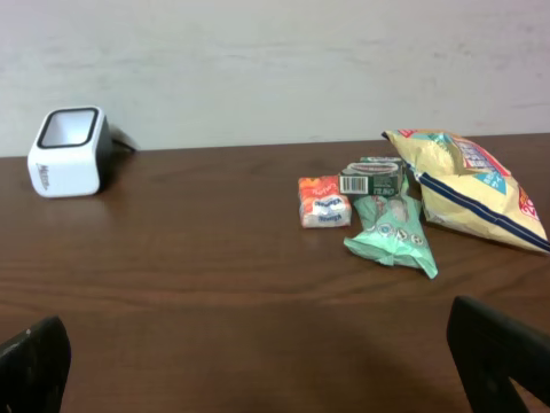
Prompt: gap between jaw tips and the green packet, in centimeters? Leave out the unit.
Response: 27.5

Prompt: Determine whether the yellow chip bag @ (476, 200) is positioned to the right of the gripper in the frame.
Response: Yes.

Prompt: how much further forward from the fingertips to the yellow chip bag
Use centimeters. Leave out the unit.
Response: 24.7

